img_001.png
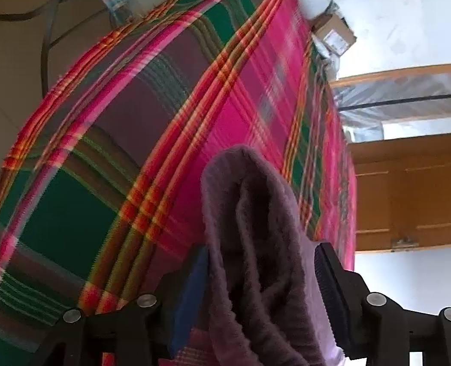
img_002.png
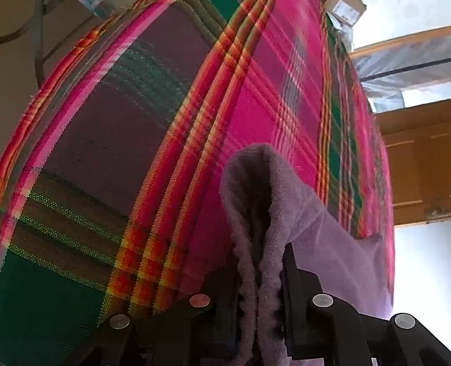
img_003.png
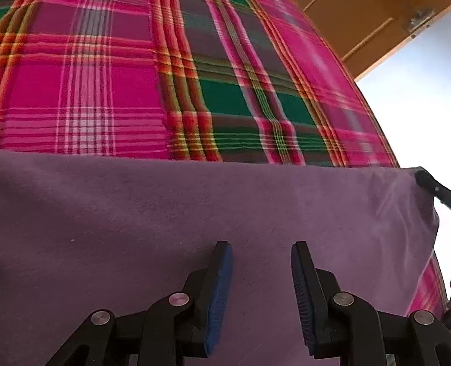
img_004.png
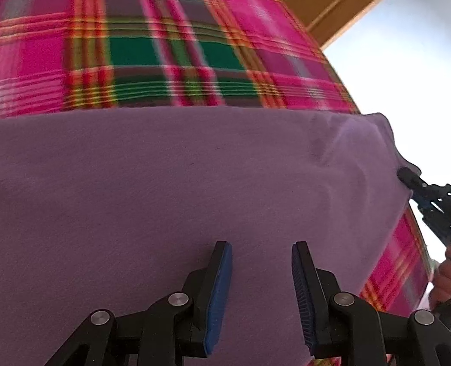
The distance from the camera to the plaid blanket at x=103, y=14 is seventeen centimetres.
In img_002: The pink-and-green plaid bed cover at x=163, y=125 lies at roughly ten centimetres from the camera.
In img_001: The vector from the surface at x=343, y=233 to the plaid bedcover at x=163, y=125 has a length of fifty-four centimetres.
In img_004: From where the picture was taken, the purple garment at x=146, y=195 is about thirteen centimetres away.
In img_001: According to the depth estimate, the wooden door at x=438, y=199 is one hundred thirty-seven centimetres from the camera.
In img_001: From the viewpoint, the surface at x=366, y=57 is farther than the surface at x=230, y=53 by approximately one hundred two centimetres.
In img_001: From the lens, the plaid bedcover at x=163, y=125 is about fifteen centimetres away.
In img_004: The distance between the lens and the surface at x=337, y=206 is nineteen centimetres.
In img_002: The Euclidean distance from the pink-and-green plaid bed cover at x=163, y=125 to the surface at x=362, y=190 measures thirty-three centimetres.
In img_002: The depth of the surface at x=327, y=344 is six centimetres.
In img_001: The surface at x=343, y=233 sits fifty-six centimetres from the camera.
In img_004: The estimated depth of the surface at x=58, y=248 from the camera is nine centimetres.
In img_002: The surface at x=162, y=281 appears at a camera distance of nine centimetres.
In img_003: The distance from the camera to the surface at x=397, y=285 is nineteen centimetres.
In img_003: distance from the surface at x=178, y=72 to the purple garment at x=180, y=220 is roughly eleven centimetres
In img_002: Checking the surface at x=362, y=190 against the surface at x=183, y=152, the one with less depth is the surface at x=183, y=152.
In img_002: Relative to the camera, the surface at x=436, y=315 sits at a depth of one hundred nine centimetres.
